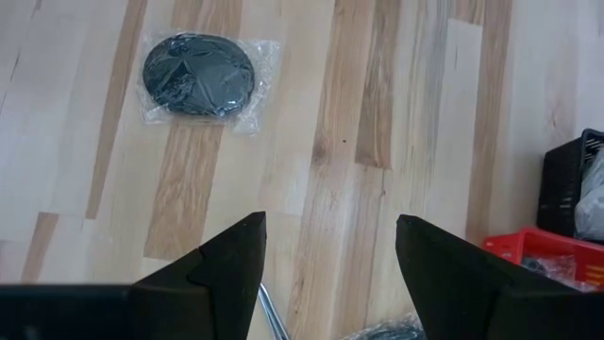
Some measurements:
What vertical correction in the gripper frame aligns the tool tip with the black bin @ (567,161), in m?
down 0.043 metres
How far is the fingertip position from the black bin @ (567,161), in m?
0.327 metres
